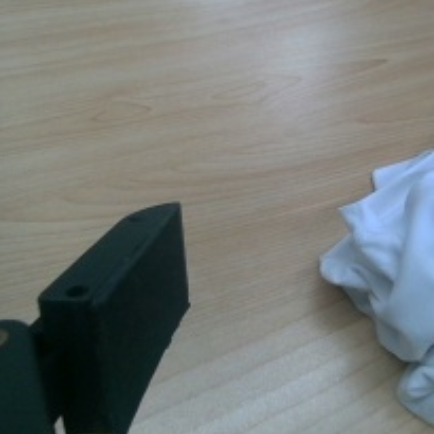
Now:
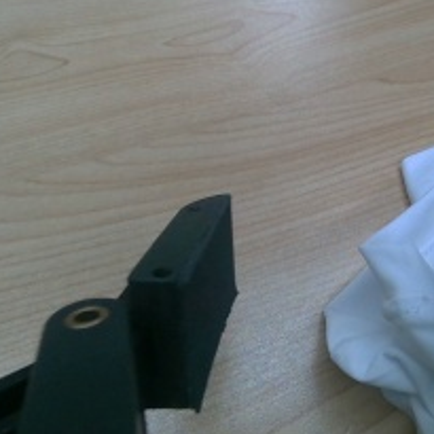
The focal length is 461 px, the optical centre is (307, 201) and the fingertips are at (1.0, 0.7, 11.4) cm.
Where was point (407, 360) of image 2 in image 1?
[363, 271]
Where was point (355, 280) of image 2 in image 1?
[341, 241]
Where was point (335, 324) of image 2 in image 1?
[326, 262]
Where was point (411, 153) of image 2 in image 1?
[381, 167]
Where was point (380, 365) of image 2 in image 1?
[349, 276]
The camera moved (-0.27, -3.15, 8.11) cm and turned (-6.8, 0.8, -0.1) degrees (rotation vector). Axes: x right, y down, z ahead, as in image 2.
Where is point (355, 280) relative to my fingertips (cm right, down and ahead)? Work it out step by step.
Match in image 1: (341, 241)
Lens distortion: small
With the camera's turn undone = (341, 241) rotated by (6.8, -0.8, 0.1) degrees = (334, 186)
Disparity in y = 186 - 280 = -94 px
Pixels from centre = 186 - 201 = -15 px
Depth = (focal length * move down - pixels from centre * move ahead) / disparity = (461 * (-3.15) - (-15) * 8.11) / (-94) = (-1452.15 - (-121.65)) / (-94) = -1330.5 / (-94) = 14.2 cm
Right of the camera = (x - centre x) * depth / focal length = (355 - 307) * 14.2 / 461 = 1.5 cm
Down from the camera = (y - centre y) * depth / focal length = (280 - 201) * 14.2 / 461 = 2.4 cm
From the fingertips = (right, down, depth) - fingertips = (1.5, 2.4, 14.2) - (1.0, 0.7, 11.4) = (0.5, 1.7, 2.8) cm
Is that point where the fingertips would close? no
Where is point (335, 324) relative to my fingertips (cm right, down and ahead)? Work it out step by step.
Match in image 1: (326, 262)
Lens distortion: small
With the camera's turn undone = (326, 262) rotated by (6.8, -0.8, 0.1) degrees = (319, 207)
Disparity in y = 207 - 324 = -117 px
Pixels from centre = 207 - 201 = 6 px
Depth = (focal length * move down - pixels from centre * move ahead) / disparity = (461 * (-3.15) - 6 * 8.11) / (-117) = (-1452.15 - 48.66) / (-117) = -1500.81 / (-117) = 12.8 cm
Right of the camera = (x - centre x) * depth / focal length = (335 - 307) * 12.8 / 461 = 0.8 cm
Down from the camera = (y - centre y) * depth / focal length = (324 - 201) * 12.8 / 461 = 3.4 cm
From the fingertips = (right, down, depth) - fingertips = (0.8, 3.4, 12.8) - (1.0, 0.7, 11.4) = (-0.2, 2.7, 1.4) cm
Is that point where the fingertips would close? no
